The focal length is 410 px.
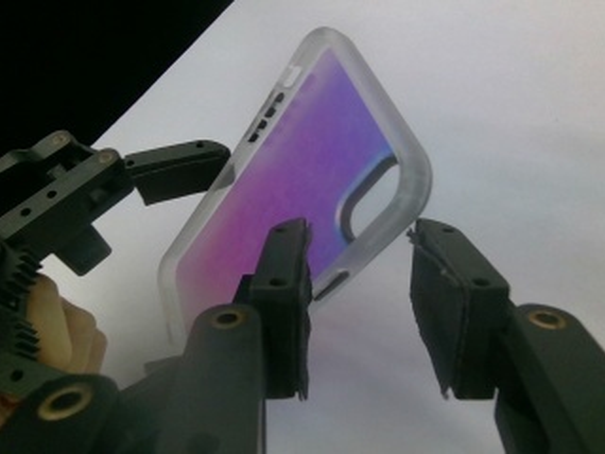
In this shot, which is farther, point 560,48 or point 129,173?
point 560,48

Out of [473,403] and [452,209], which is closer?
[473,403]

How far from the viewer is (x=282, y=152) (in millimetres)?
144

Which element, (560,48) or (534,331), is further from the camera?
(560,48)

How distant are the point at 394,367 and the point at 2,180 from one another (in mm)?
180

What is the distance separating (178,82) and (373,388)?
40.1 centimetres

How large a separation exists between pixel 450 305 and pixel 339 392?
0.471 ft

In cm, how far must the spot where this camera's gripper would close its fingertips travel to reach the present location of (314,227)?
1.8

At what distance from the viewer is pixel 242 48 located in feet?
1.449

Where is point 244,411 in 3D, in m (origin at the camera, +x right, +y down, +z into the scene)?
(-0.007, 0.023, 0.051)

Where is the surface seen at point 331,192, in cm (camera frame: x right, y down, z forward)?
(0.9, -1.0, 12.0)

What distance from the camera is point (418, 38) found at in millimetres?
317

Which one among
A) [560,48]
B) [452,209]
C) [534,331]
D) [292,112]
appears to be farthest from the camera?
[560,48]

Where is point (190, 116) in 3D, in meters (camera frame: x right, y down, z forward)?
(-0.111, -0.110, 0.415)

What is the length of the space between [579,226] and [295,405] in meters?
0.166

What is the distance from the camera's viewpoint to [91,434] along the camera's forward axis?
0.051 metres

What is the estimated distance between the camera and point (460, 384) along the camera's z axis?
7.5 centimetres

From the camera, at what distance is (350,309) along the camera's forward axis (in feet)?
0.734

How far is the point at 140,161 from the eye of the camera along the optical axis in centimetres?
16.0

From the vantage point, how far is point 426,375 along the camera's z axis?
0.189 meters

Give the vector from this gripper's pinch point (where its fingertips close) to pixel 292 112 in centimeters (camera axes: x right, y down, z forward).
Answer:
(-1.8, -4.5, 2.8)

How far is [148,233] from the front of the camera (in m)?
0.342

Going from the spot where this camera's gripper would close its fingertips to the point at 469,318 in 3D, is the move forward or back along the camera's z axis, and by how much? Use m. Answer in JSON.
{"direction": "back", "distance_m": 0.041}

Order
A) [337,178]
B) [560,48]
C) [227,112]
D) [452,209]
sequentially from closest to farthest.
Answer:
[337,178] → [452,209] → [560,48] → [227,112]

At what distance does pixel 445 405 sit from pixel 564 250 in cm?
9.2

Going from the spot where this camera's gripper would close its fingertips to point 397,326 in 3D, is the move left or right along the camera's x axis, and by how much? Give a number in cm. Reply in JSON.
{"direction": "right", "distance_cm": 3.4}
